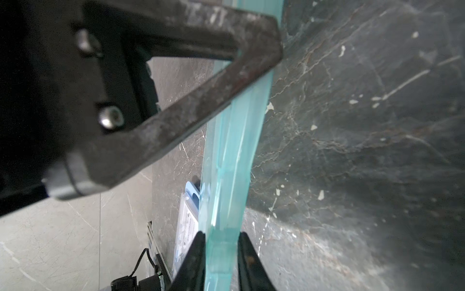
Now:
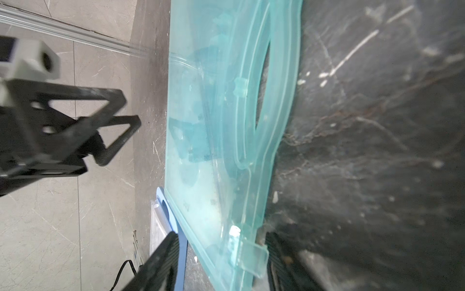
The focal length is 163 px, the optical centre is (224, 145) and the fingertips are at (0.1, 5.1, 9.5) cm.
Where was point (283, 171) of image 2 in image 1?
[330, 173]
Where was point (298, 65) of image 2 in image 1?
[352, 88]
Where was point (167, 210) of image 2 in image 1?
[198, 202]
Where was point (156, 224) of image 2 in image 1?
[187, 214]
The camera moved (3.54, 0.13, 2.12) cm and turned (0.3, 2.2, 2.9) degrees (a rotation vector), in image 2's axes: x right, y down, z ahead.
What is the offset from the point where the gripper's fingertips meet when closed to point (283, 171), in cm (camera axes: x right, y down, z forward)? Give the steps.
In image 1: (330, 173)
Lens distortion: small
Corrected for the turn = (330, 173) rotated by (-0.3, -2.2, -2.9) degrees = (323, 168)
Disparity in x = 323 − 283 = 40 px
Pixels from centre = 323 − 224 = 99 px
Depth = (focal length × move right − pixels from centre × move ahead) / disparity = (163 × 3.54 − 99 × 2.12) / 40 = (577.02 − 209.88) / 40 = 367.14 / 40 = 9.2 cm
Right of the camera = (x − centre x) × depth / focal length = (283 − 224) × 9.2 / 163 = 3.3 cm
Down from the camera = (y − centre y) × depth / focal length = (171 − 145) × 9.2 / 163 = 1.5 cm
Offset = (right, down, depth) − fingertips = (3.3, 1.5, 9.2) − (0.1, 5.1, 9.5) = (3.2, -3.6, -0.3) cm
Between the fingers? no
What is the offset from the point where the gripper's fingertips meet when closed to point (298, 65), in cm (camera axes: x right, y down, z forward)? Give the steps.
In image 1: (352, 88)
Lens distortion: small
Corrected for the turn = (352, 88) rotated by (-0.3, -2.2, -2.9) degrees = (339, 84)
Disparity in x = 339 − 298 = 41 px
Pixels from centre = 339 − 224 = 115 px
Depth = (focal length × move right − pixels from centre × move ahead) / disparity = (163 × 3.54 − 115 × 2.12) / 41 = (577.02 − 243.8) / 41 = 333.22 / 41 = 8.1 cm
Right of the camera ≈ 3.7 cm
Down from the camera ≈ -3.7 cm
Offset = (right, down, depth) − fingertips = (3.7, -3.7, 8.1) − (0.1, 5.1, 9.5) = (3.6, -8.8, -1.4) cm
Between the fingers? no
